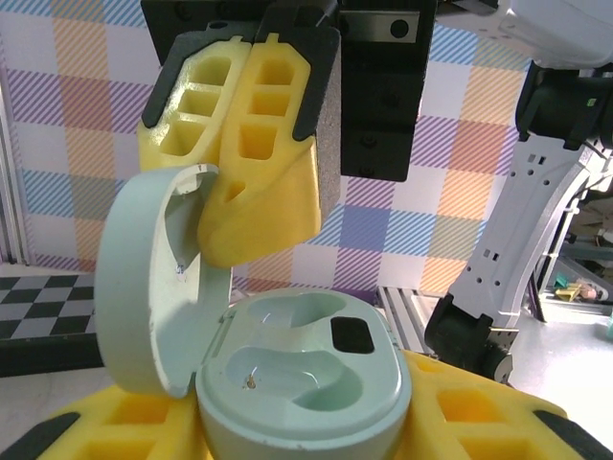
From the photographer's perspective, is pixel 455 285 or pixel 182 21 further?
pixel 455 285

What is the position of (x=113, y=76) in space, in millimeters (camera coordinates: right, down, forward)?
(-326, -269, 647)

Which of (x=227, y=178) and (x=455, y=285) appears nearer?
(x=227, y=178)

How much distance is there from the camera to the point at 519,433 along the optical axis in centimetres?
6.3

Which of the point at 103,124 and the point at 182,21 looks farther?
the point at 103,124

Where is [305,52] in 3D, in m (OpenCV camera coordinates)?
(0.001, -0.049, 0.103)

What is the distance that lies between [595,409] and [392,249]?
382 millimetres

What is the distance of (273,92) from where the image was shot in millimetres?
99

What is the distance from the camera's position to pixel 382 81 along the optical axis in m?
0.132

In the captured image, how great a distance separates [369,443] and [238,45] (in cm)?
10.6

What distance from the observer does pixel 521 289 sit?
1.242ft

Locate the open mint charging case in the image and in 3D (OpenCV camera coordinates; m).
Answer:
[306,383], at (0.001, 0.031, 0.076)

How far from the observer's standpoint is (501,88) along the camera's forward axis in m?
0.641

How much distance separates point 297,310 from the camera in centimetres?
10.1

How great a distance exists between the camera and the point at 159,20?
0.434 ft

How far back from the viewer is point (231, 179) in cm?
9.0

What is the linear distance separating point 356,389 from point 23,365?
525 millimetres

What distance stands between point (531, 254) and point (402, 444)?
1.179ft
